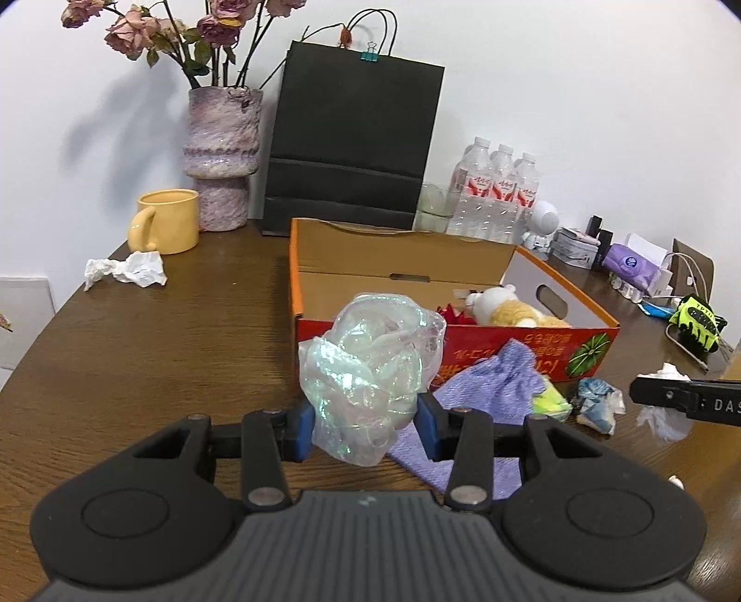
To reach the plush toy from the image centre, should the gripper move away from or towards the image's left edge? away from
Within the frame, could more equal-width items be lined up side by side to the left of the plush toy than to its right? yes
